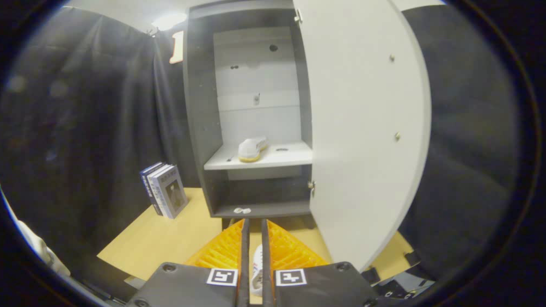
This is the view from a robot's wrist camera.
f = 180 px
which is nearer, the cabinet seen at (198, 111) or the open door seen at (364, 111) The open door.
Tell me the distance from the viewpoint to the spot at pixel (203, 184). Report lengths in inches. 20.0 inches.
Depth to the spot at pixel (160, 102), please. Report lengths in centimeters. 86.6 centimeters.
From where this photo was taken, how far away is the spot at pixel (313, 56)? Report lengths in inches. 13.8 inches.
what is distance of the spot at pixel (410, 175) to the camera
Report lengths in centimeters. 14.5 centimeters.
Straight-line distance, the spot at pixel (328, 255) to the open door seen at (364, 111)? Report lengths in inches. 20.4 inches.
